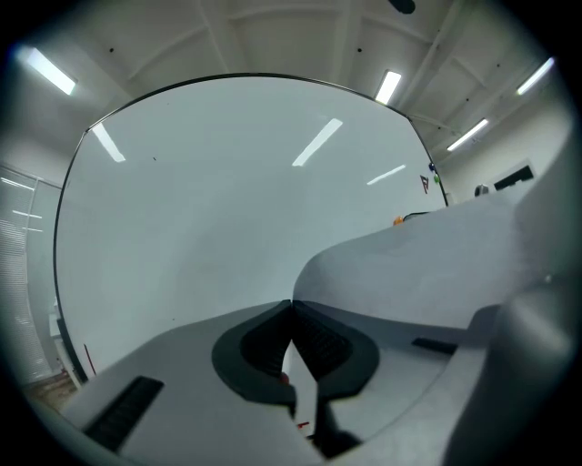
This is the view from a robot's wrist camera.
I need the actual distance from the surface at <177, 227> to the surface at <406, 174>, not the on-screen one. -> 48 cm
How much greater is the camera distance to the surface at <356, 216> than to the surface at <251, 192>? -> 3 cm
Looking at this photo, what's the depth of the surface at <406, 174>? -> 27 cm
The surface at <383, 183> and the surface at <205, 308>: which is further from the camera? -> the surface at <383, 183>
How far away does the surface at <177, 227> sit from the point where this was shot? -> 16 cm
